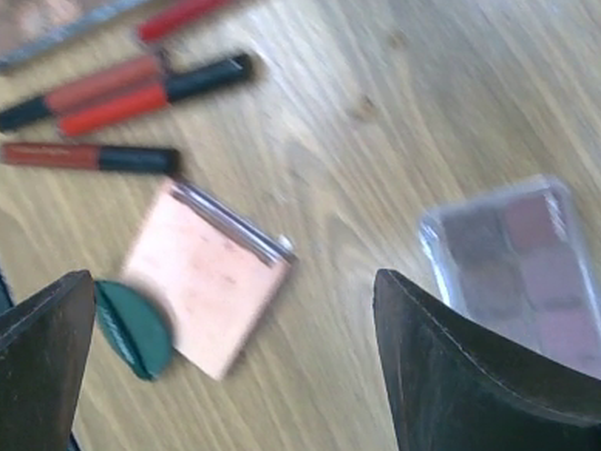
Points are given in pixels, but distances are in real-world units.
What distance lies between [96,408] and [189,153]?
147 mm

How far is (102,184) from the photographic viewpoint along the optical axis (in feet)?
0.946

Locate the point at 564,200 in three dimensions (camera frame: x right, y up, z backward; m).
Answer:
(0.091, 0.009, -0.215)

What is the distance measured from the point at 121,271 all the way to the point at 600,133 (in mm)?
213

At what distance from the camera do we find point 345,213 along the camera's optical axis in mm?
247

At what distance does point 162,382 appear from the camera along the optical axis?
294 mm

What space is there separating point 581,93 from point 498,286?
7.3cm

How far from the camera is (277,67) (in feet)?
0.811

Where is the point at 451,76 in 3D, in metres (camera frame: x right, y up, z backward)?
(0.055, 0.055, -0.224)

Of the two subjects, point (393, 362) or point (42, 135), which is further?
point (42, 135)

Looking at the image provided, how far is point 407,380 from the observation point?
117mm

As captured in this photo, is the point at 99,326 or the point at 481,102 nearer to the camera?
the point at 481,102

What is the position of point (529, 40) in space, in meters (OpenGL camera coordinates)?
(0.079, 0.064, -0.214)

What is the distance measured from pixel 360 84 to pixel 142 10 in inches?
4.16

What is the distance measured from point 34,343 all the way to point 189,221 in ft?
0.516

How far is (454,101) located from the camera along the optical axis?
0.226 meters

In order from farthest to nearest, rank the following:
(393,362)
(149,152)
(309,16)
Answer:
1. (149,152)
2. (309,16)
3. (393,362)

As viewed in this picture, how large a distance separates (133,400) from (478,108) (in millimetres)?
213

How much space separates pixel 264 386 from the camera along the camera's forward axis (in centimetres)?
27.4

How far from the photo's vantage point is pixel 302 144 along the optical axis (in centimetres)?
24.9

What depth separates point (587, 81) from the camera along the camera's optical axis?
0.210 meters

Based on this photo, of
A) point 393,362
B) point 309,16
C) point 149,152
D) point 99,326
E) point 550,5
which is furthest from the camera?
point 99,326

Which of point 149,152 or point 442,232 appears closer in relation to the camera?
point 442,232
